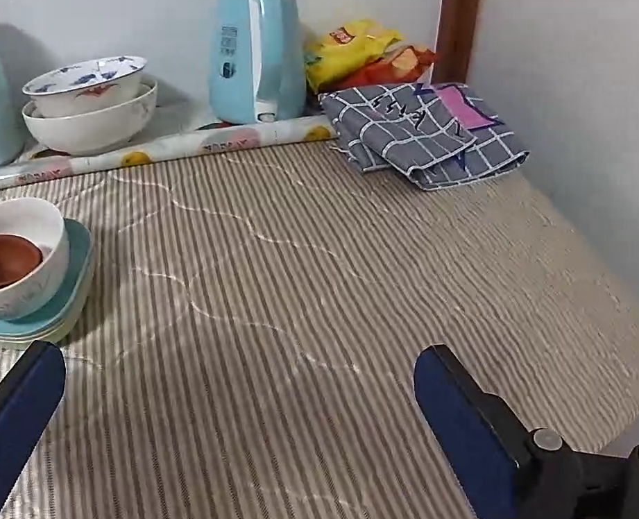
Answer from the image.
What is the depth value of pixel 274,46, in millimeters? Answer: Somewhere near 461 mm.
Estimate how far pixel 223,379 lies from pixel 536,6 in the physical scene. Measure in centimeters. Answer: Close to 71.6 cm.
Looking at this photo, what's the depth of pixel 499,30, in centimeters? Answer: Approximately 66.4 cm.
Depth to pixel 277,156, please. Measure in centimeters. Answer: It's roughly 54.6 cm from the lens.
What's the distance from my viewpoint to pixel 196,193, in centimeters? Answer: 47.0 cm, roughly.
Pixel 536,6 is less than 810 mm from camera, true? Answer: yes
